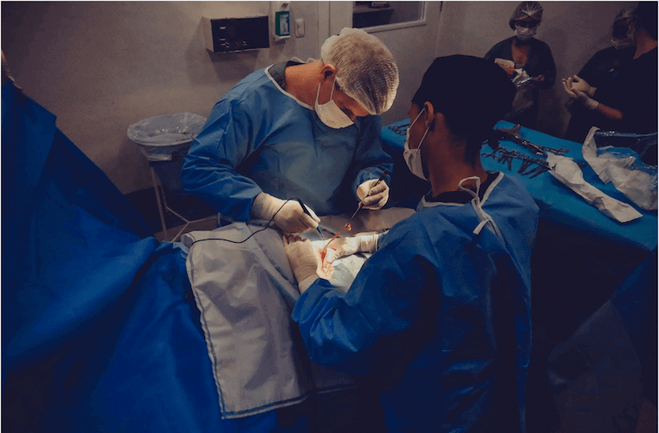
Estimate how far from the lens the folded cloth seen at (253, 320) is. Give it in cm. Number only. 122.8
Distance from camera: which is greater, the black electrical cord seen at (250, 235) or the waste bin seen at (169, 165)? waste bin
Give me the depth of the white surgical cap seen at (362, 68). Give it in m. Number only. 1.383
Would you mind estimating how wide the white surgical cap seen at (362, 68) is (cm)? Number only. 18.3
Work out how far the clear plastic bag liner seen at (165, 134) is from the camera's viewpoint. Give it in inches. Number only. 91.1
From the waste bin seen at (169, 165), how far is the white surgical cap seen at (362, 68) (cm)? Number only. 119.5
